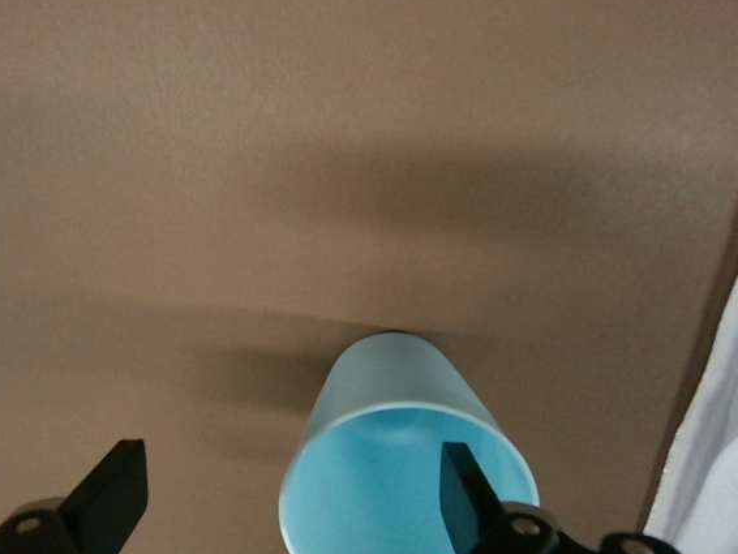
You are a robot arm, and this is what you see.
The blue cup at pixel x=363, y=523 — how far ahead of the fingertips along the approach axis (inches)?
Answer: 0.6 inches forward.
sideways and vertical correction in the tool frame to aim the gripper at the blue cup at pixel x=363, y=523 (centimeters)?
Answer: You'd move 2.4 centimeters to the right and 2.8 centimeters down.
